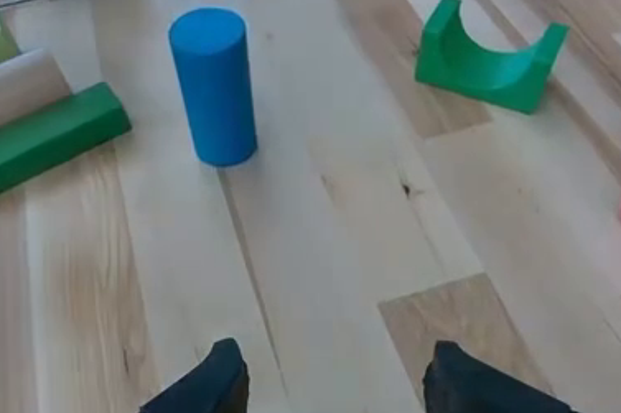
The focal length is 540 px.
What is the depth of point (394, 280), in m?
0.211
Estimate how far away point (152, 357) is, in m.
0.200
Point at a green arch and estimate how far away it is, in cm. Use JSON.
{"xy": [494, 76], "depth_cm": 25.6}
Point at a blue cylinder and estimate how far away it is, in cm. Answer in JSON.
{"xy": [208, 32], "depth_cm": 20.0}
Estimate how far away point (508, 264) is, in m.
0.212
